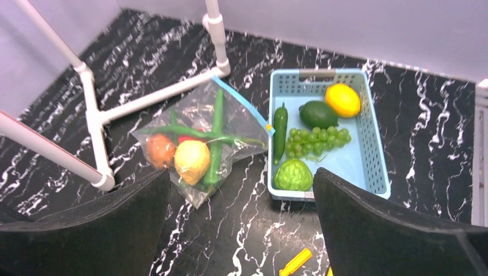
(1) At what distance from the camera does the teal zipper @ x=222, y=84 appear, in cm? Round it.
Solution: Roughly 63 centimetres
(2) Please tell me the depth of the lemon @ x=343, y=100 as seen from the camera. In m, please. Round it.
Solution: Roughly 0.54 metres
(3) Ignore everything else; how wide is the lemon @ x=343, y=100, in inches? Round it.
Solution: Roughly 2 inches
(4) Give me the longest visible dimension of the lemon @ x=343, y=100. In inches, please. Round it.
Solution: Roughly 3 inches
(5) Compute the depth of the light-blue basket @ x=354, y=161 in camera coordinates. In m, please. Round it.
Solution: Roughly 0.54 metres
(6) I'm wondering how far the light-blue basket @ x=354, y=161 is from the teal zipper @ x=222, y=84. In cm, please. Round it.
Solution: Roughly 36 centimetres
